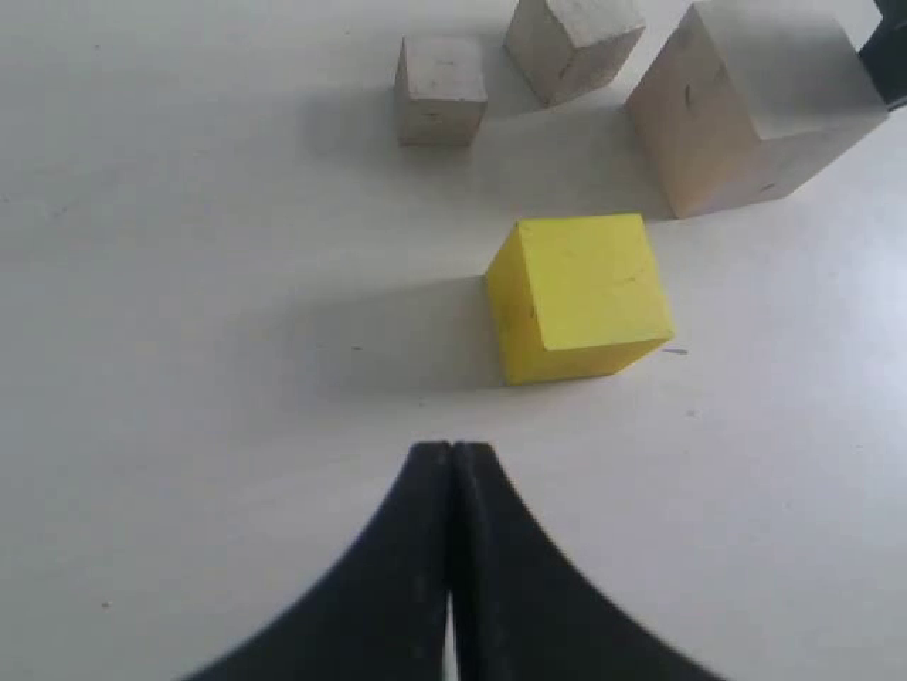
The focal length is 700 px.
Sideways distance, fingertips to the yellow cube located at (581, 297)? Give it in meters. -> From here, 0.053 m right.
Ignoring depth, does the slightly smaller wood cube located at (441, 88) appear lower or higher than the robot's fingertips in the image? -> The slightly smaller wood cube located at (441, 88) is higher in the image.
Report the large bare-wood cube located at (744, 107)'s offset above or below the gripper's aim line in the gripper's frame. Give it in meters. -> In the gripper frame, the vertical correction needed to align with the large bare-wood cube located at (744, 107) is 0.045 m up.
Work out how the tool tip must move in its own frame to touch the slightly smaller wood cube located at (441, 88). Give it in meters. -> The gripper should go 0.006 m left, 0.053 m up and 0.261 m forward.
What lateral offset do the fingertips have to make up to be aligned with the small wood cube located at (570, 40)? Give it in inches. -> Probably 2.3 in right.
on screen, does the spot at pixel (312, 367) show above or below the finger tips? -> In the picture, the spot at pixel (312, 367) is above the finger tips.
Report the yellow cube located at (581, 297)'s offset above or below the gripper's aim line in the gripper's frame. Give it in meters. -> The gripper's vertical error to the yellow cube located at (581, 297), expressed in its own frame, is 0.026 m down.
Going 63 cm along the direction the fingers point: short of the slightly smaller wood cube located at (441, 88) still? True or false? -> False.
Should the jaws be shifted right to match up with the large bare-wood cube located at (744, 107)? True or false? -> True.
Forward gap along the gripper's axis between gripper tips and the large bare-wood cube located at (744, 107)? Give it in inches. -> It's 9.3 in.
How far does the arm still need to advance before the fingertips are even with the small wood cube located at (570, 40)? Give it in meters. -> It's 0.284 m.
